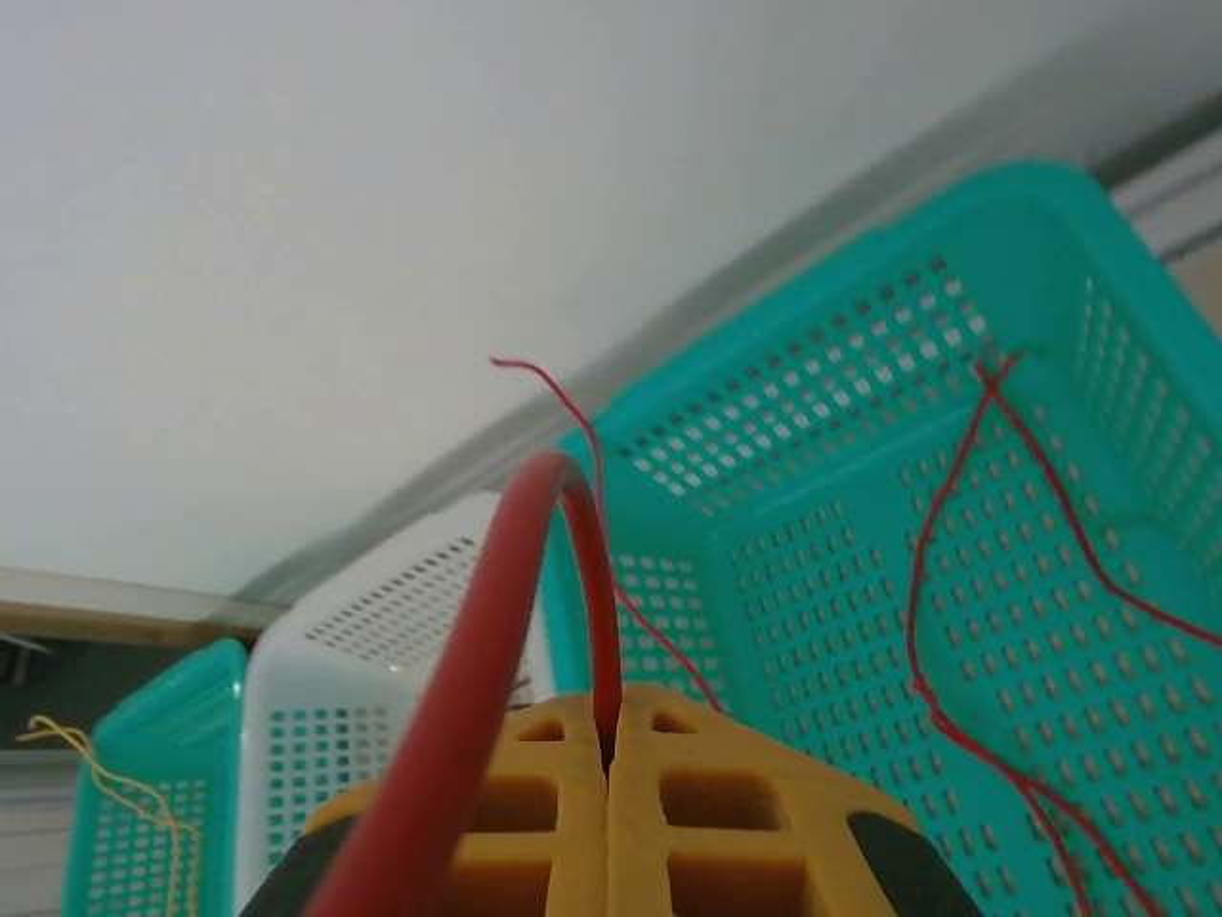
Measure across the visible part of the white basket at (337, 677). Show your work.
True span ≈ 23.8 cm
Edges: (234, 879), (412, 524)
Apparent span = √((412 − 234)² + (879 − 524)²) = 397 px
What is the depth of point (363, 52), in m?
0.261
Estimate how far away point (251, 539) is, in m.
0.586
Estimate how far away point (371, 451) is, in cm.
49.8
